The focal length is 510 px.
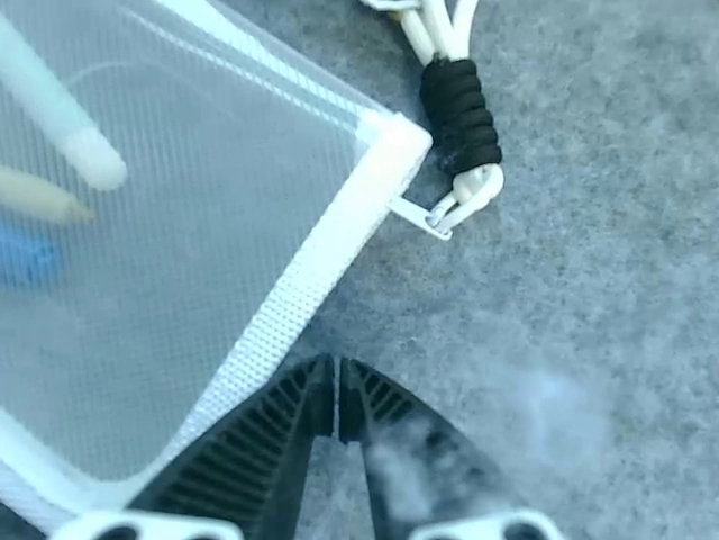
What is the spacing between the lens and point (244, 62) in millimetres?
139

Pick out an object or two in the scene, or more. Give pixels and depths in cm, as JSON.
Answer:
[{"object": "black wrap", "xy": [462, 111], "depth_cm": 13.8}]

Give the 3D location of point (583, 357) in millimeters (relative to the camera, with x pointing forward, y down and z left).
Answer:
(141, 24, -58)

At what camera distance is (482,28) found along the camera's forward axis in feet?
0.509

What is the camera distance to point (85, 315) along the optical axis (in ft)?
0.419

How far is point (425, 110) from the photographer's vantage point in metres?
0.148

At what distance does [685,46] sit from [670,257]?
6.8cm

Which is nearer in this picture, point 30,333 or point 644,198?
point 30,333

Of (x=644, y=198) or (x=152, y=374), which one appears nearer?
(x=152, y=374)

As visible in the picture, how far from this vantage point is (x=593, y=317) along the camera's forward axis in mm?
143

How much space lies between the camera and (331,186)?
0.480ft

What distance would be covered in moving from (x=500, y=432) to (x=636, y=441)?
3.8 centimetres

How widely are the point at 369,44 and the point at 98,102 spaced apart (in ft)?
0.255

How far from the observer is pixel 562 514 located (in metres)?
0.134

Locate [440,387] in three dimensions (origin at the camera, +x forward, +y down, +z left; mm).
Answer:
(137, 32, -18)

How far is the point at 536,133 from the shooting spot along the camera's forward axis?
15.1cm

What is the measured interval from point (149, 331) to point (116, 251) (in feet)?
0.073
